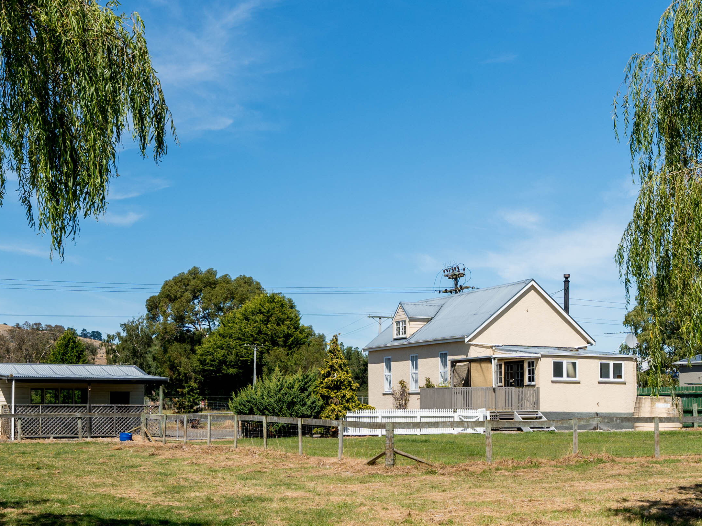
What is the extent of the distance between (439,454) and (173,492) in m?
10.2

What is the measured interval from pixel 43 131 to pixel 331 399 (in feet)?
109

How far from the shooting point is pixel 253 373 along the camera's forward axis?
5982 cm

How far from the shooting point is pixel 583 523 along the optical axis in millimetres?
11982

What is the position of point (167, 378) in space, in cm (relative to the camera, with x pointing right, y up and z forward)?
(-934, -595, 4505)

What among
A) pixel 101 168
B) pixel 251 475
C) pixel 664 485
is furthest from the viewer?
pixel 251 475

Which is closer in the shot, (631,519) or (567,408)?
(631,519)

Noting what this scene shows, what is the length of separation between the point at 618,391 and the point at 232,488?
2813 cm

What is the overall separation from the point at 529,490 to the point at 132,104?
10.5 m

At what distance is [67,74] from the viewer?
868cm

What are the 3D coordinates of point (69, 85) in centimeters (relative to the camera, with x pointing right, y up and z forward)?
(-274, 172, 869)

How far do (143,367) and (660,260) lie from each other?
61.7m

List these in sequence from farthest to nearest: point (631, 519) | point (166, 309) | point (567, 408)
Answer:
point (166, 309)
point (567, 408)
point (631, 519)

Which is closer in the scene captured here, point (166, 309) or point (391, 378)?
point (391, 378)

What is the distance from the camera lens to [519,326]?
1685 inches

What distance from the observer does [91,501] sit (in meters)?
15.2

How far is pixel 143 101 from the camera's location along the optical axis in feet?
29.5

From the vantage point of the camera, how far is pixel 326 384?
135ft

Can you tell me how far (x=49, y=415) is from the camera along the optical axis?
118ft

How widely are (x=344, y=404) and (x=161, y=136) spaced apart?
107 feet

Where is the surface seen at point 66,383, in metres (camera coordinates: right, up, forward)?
(-13.38, -5.72, 41.55)

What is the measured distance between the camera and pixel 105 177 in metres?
8.63
